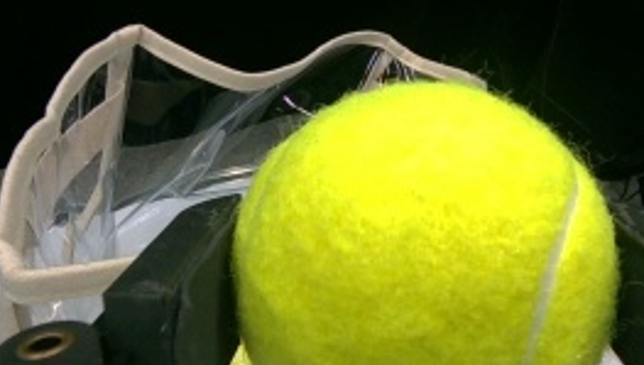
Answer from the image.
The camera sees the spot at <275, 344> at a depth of 77 millimetres.
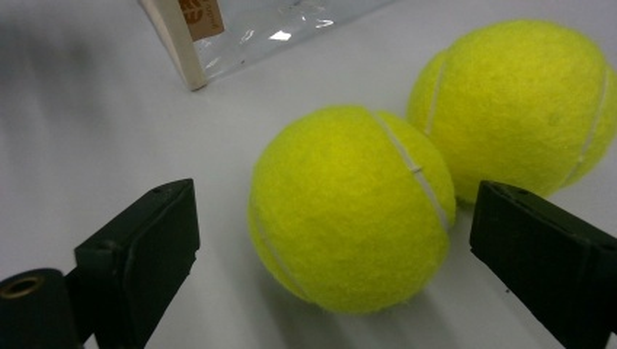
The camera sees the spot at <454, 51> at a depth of 106 millimetres.
